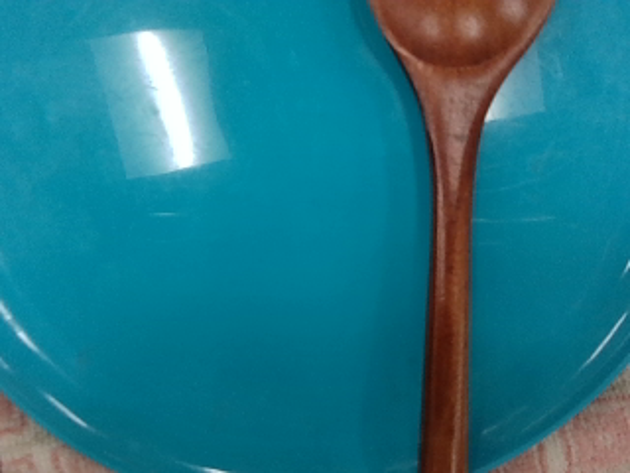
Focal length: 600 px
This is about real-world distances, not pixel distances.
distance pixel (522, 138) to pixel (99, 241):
4 inches.
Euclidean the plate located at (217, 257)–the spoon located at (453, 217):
2 inches.
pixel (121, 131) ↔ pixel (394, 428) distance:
3 inches.
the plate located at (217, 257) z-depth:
5 inches.
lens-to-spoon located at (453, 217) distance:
5 inches.
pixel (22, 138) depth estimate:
5 inches.
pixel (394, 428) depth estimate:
5 inches.
